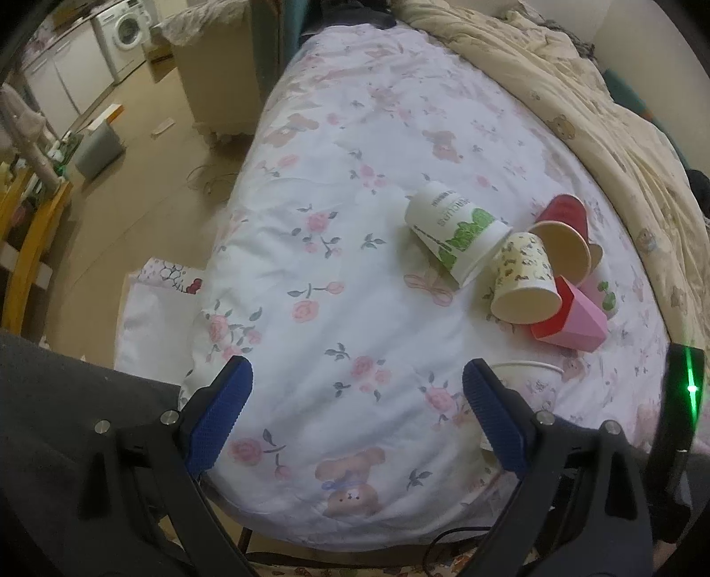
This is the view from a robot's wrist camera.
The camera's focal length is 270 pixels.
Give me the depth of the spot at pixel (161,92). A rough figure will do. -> ~1.01 m
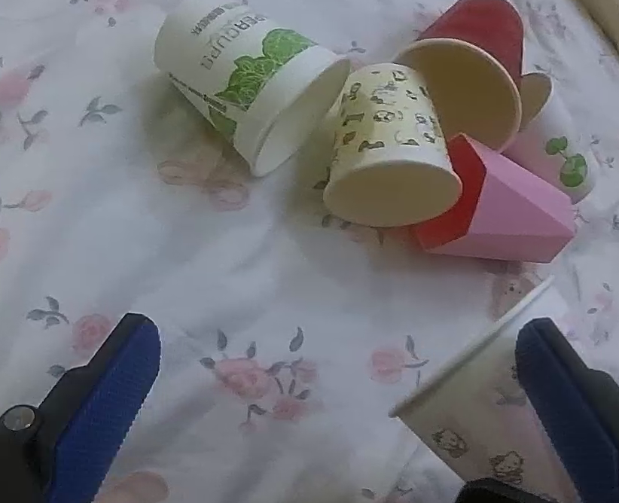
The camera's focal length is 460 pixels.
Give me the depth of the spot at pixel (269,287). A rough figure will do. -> ~0.23 m
